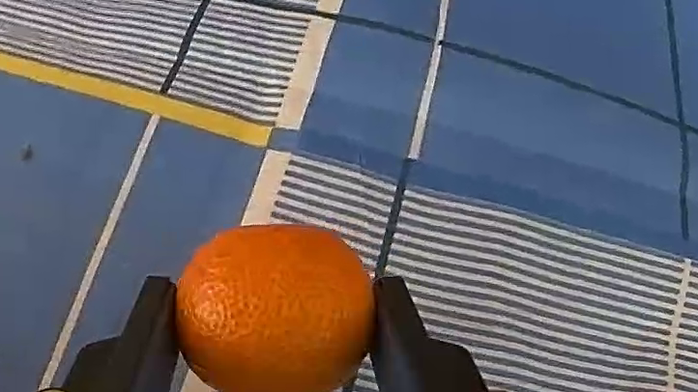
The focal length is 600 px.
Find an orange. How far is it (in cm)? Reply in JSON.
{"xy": [276, 311], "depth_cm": 10.1}
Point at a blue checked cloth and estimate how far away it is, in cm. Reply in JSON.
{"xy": [663, 150], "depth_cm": 16.7}
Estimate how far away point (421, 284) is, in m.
0.15
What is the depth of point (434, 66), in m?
0.18
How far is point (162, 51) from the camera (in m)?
0.19
